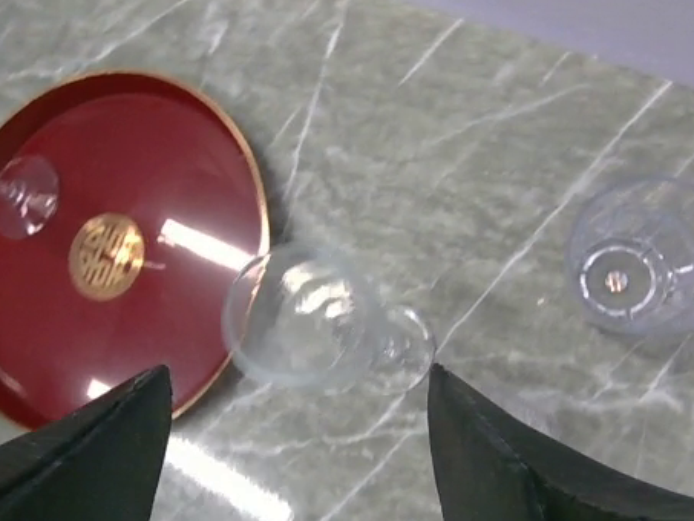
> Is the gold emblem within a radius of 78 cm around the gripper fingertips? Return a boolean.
True
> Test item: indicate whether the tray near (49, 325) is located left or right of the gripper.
Left
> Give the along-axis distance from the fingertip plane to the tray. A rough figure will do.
23 cm
